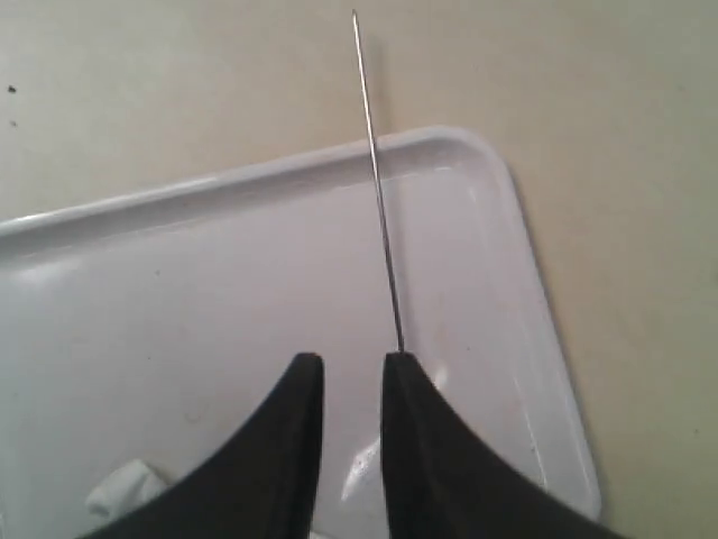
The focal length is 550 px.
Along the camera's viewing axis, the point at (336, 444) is 23.8 cm out.
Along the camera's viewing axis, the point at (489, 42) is 26.9 cm out.
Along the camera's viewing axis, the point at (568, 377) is 24.0 cm out.
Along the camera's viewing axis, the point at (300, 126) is 26.1 cm out.
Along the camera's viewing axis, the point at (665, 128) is 26.4 cm out.
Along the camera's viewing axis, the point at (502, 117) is 26.4 cm out.
